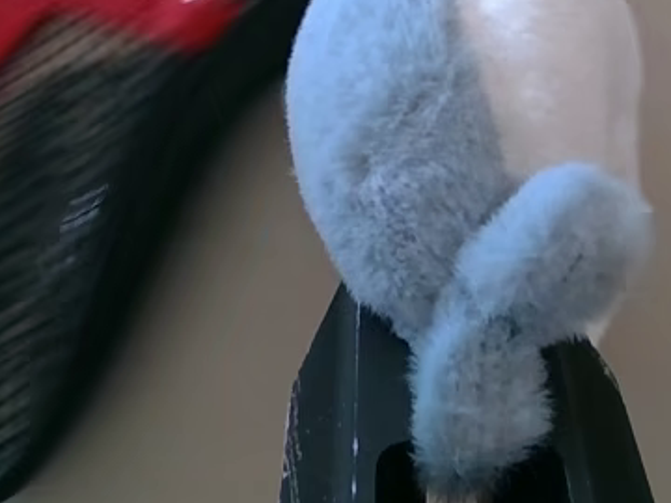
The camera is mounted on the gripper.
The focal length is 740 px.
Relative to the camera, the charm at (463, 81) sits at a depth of 8.8 cm.
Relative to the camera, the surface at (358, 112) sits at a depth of 9.3 cm.
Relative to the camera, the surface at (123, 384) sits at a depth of 17.0 cm.
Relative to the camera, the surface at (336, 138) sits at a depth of 9.4 cm.
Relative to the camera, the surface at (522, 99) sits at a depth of 8.7 cm.
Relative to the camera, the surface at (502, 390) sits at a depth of 8.1 cm.
